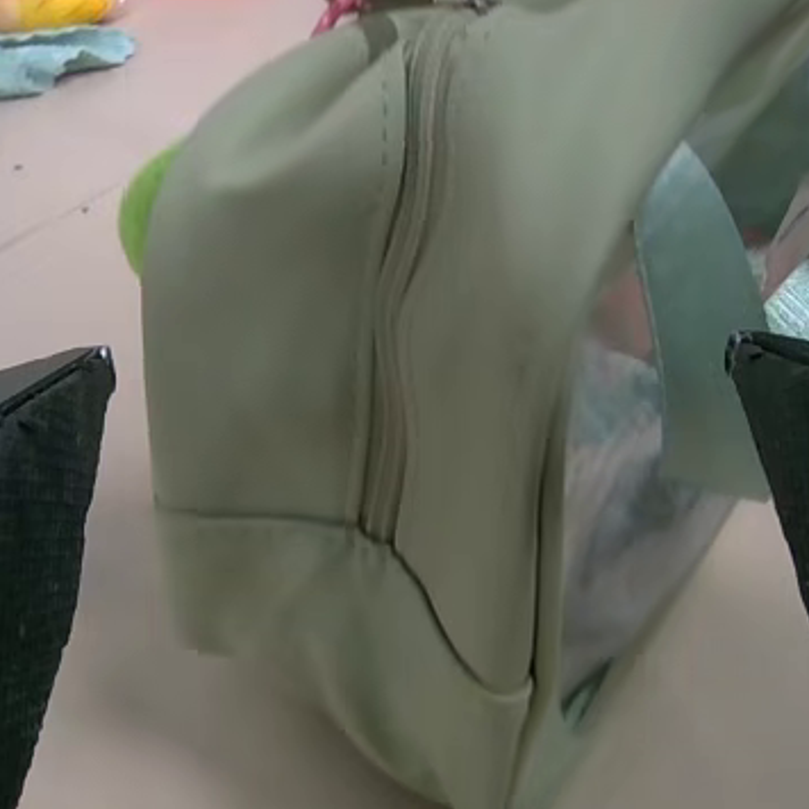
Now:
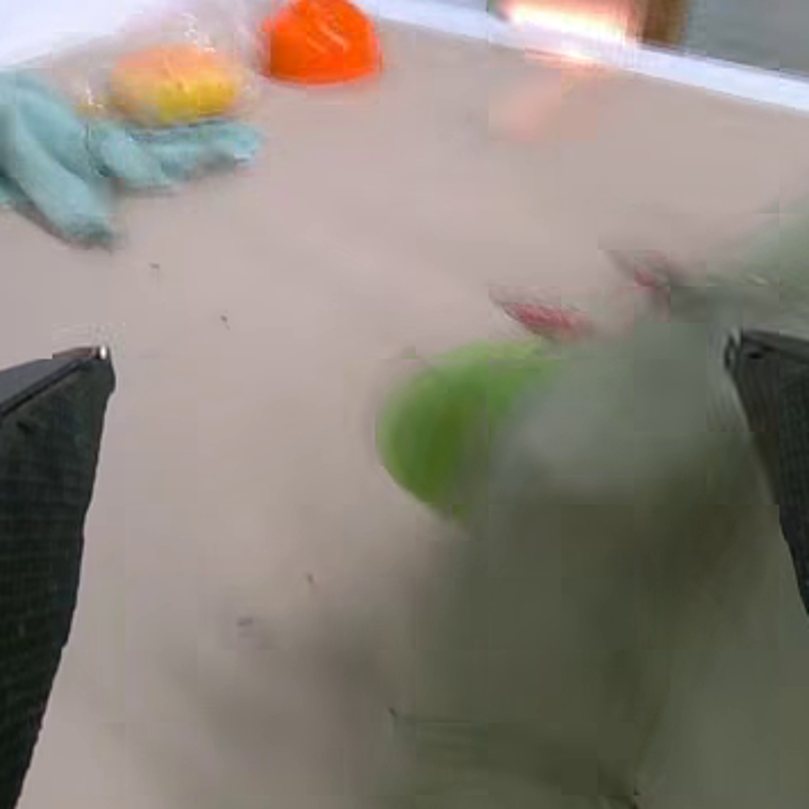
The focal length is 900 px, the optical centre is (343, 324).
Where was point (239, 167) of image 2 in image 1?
[112, 70]
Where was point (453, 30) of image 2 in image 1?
out of view
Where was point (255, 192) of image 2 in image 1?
[127, 92]
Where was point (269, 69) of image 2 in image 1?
out of view
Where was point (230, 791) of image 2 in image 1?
hidden
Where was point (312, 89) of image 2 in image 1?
out of view
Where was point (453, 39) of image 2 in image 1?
out of view
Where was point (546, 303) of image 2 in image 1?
hidden
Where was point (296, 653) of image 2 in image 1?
[128, 495]
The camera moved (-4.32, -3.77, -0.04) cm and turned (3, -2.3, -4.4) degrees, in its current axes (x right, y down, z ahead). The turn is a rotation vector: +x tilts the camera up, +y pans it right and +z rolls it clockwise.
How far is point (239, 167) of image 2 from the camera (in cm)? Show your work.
Match in image 1: (112, 70)
Lens distortion: small
With the camera's turn undone = (112, 70) rotated by (-3, 2.3, 4.4) degrees = (171, 107)
Disparity in x = 171 - 239 = -68 px
Pixels from centre = 171 - 343 = -172 px
Depth = (focal length * move right - pixels from centre * move ahead) / disparity = (900 * (-4.32) - (-172) * (-0.04)) / (-68) = (-3888 - 6.88) / (-68) = -3894.88 / (-68) = 57.3 cm
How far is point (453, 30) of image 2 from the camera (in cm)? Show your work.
Match in image 1: out of view, so can't triangulate
Depth by eye ≈ 84.2 cm
